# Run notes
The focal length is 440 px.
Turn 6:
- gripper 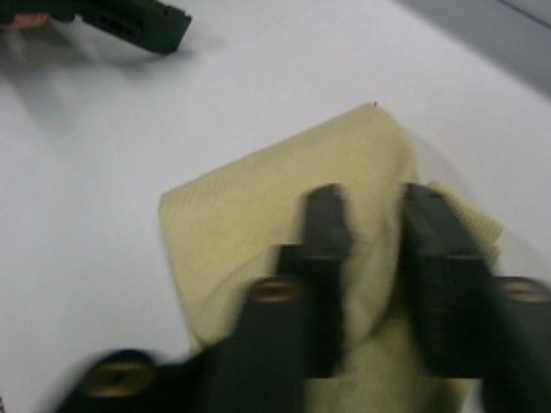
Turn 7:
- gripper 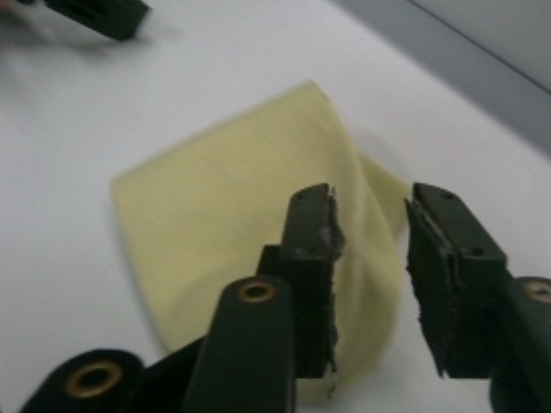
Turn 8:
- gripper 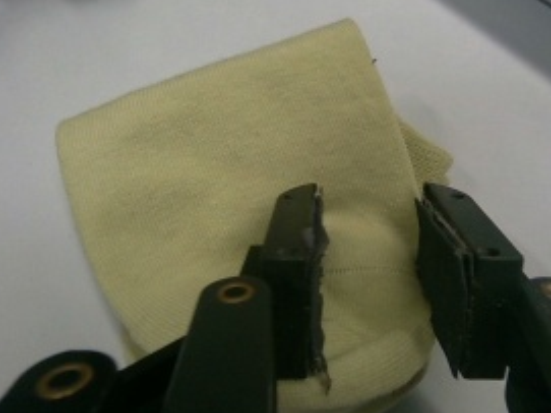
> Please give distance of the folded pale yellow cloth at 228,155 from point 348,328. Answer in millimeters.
65
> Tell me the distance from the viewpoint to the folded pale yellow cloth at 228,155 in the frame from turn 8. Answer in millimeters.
131
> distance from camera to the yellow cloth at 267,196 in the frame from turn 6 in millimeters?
160
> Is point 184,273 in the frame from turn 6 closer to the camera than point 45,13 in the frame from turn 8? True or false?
true
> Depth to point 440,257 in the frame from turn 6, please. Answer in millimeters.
73
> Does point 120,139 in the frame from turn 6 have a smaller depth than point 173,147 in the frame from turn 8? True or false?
false
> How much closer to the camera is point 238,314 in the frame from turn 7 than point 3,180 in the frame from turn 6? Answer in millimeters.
132
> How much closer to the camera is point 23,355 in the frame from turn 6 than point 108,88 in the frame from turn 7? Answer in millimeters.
62
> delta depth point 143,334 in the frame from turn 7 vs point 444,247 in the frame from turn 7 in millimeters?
76
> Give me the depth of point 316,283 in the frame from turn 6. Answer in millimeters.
78
